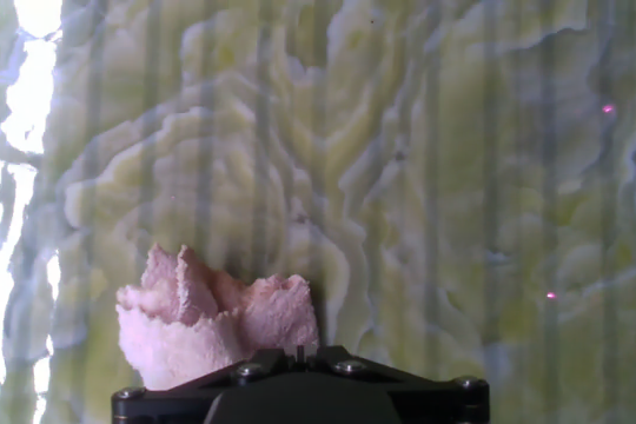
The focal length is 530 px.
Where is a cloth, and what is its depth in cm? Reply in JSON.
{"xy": [213, 324], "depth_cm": 29.1}
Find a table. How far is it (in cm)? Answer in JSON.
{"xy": [462, 177], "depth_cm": 36.9}
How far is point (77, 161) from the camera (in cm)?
37.4
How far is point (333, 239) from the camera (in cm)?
36.6
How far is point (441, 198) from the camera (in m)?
0.37
